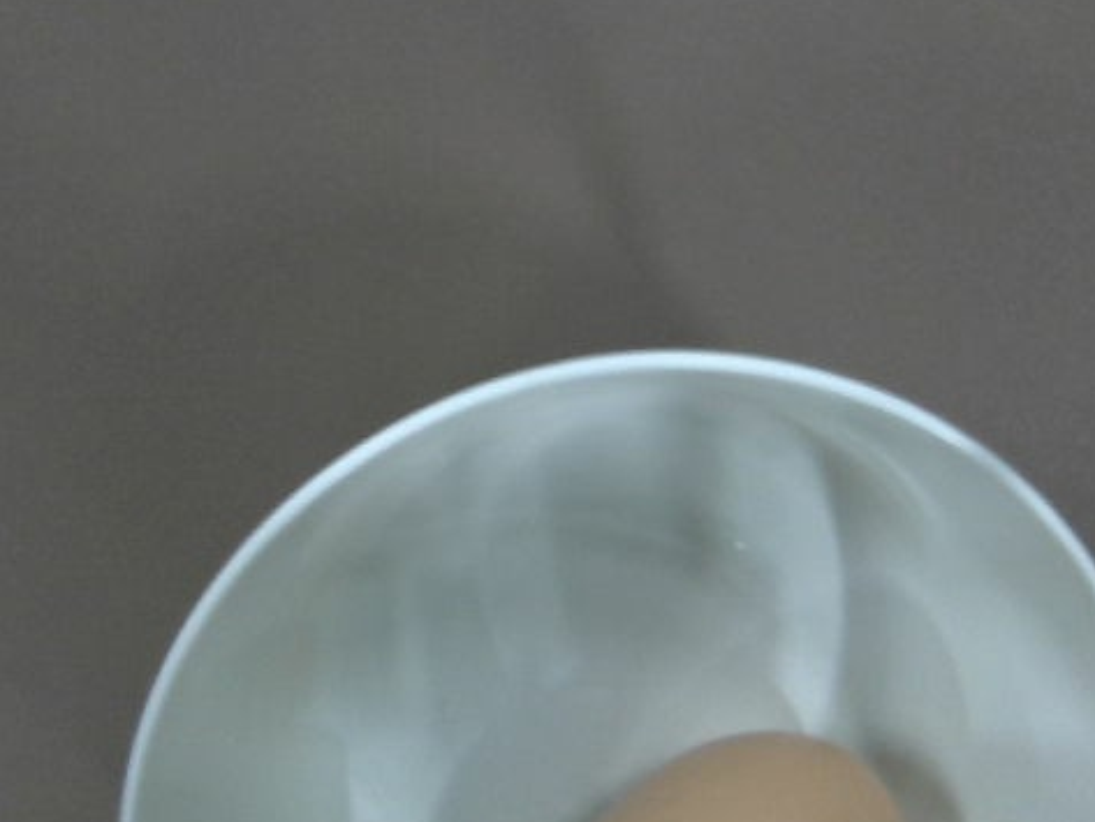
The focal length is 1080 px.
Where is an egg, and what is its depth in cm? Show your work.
Position in the image: (758, 804)
Edges: (614, 804), (894, 804)
Size in pixels = 894 - 614 = 280 px
Physical size ≈ 4.1 cm
Depth = focal length · physical size / size in pixels = 1080 · 4.1 / 280 = 15.8 cm
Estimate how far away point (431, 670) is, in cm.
16.5
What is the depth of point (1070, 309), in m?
0.169
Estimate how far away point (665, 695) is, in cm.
16.6
